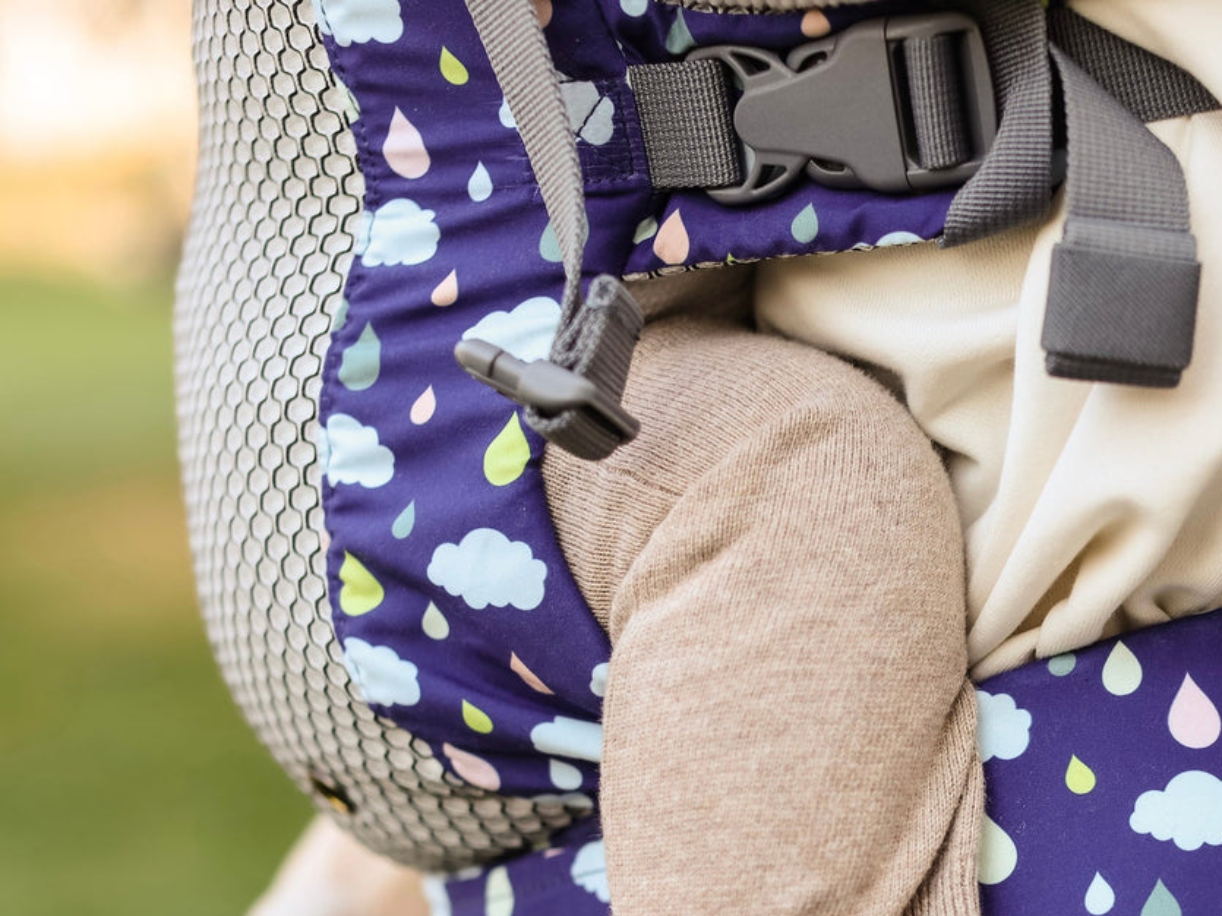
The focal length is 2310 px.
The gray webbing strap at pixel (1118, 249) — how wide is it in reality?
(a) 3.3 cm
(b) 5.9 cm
a

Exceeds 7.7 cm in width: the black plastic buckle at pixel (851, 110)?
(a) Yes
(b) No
b

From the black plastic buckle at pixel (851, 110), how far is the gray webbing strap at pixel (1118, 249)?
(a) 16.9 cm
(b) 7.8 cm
b

